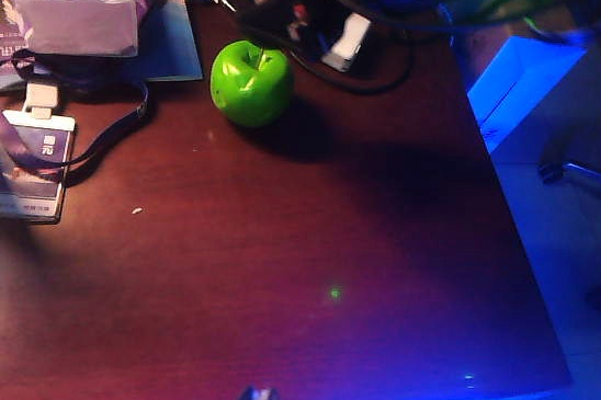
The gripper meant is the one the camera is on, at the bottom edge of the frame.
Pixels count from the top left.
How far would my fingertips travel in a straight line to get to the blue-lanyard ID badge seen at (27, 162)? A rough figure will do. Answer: 410 mm.
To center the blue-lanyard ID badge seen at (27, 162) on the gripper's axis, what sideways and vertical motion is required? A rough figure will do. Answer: Left: 233 mm, then down: 102 mm.
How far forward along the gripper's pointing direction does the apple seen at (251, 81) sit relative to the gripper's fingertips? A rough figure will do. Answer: 380 mm.
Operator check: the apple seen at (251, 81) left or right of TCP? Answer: Left.
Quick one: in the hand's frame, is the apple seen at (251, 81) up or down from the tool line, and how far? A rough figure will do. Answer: Down: 47 mm.
